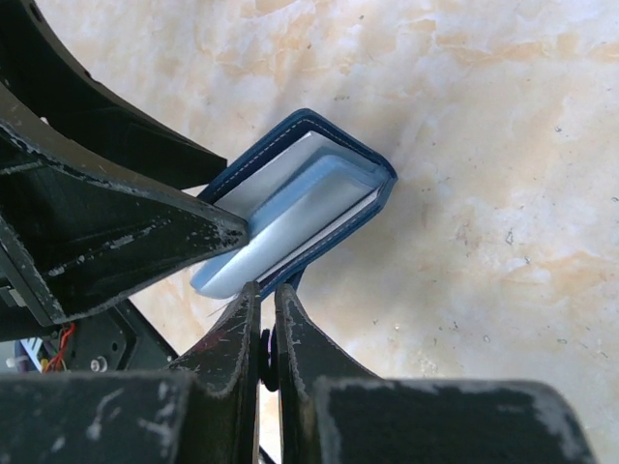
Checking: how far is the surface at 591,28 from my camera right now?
It's 18.0 cm away.
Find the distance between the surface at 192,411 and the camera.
Around 3.5 cm.
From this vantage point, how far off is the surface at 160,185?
It's about 15.3 cm away.
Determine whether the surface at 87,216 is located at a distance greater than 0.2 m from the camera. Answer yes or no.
No.
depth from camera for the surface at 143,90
Somewhere near 32.0 cm.
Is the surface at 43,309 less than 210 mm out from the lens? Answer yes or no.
Yes.
